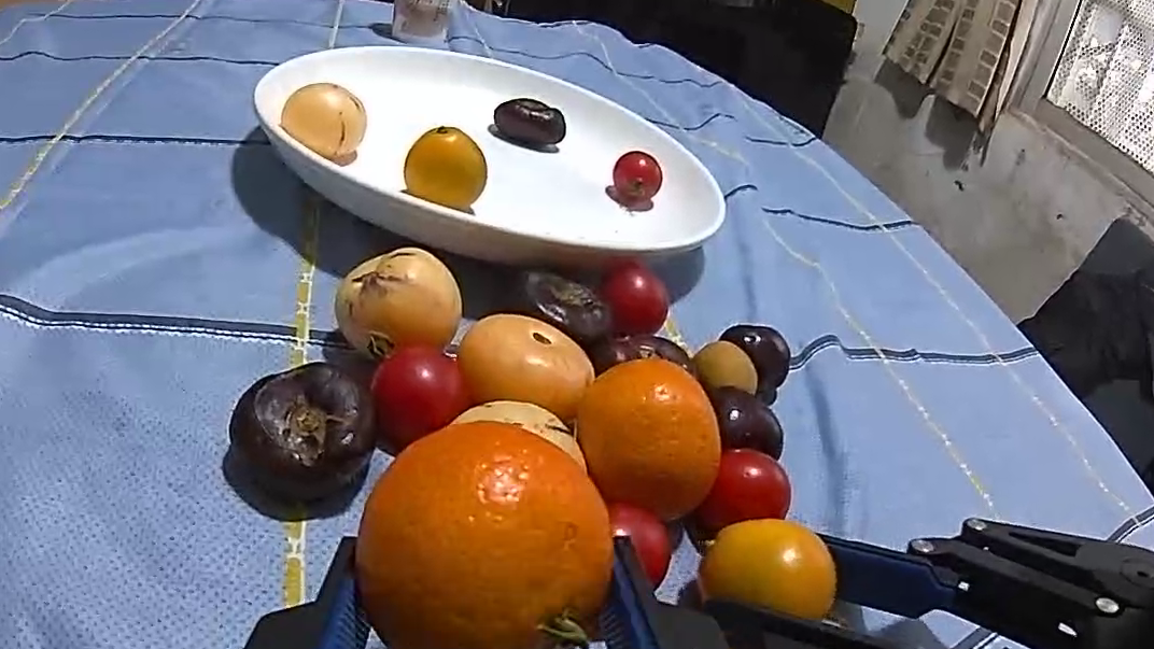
I'd like to know the width of the dark purple fruit at column 305, row 424. (in cm) A rough figure will do. Just the number.
Answer: 4
Estimate depth: the wrinkled dark-purple round fruit at column 764, row 347. (in cm) A rough figure will do. Just the number.
Answer: 25
Camera-to-white plate range (cm)? A rough figure will do. Just the number.
Answer: 33
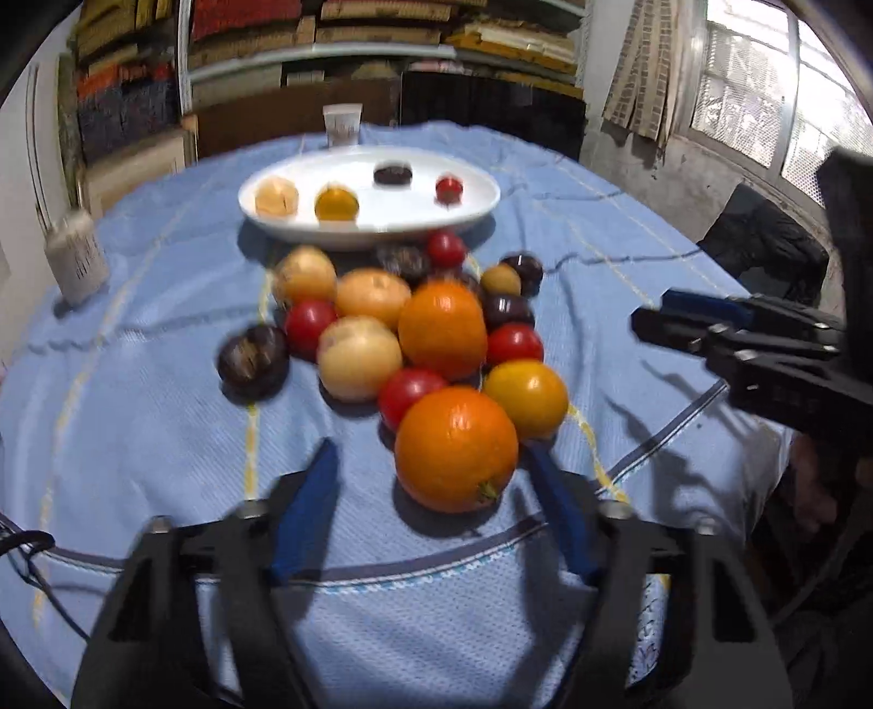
I'd like to know the width of the yellow-orange round fruit at column 456, row 446. (in cm) A rough figure will do. Just the number.
Answer: 4
Estimate depth: the dark purple fruit at column 525, row 264. (in cm) A rough figure will do. Just the number.
Answer: 22
Camera-to-paper cup range (cm)? A rough figure will do. Just the number.
Answer: 46
